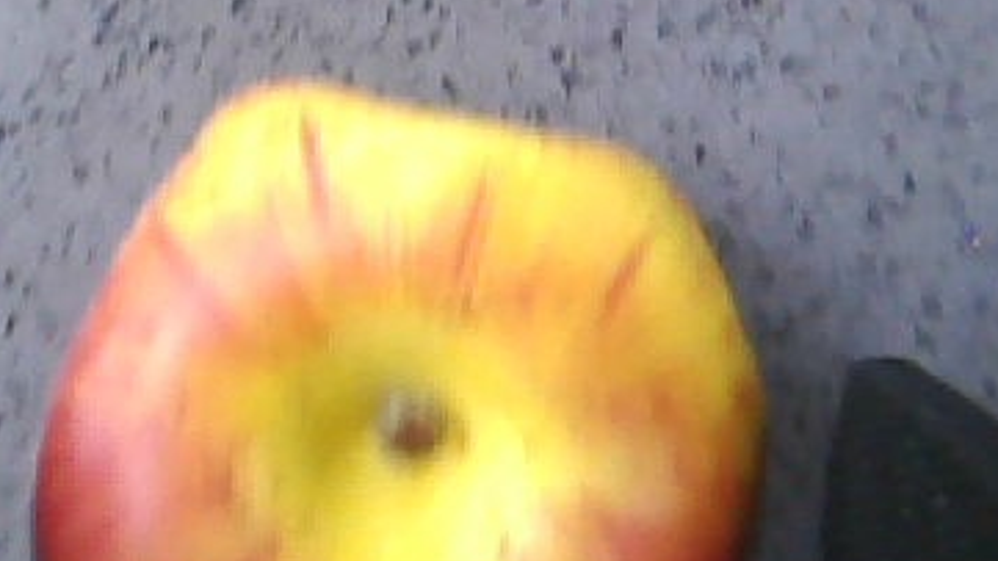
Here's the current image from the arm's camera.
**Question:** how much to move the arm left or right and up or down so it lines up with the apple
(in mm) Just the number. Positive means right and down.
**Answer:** (+1, +3)

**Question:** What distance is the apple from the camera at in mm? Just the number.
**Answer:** 125

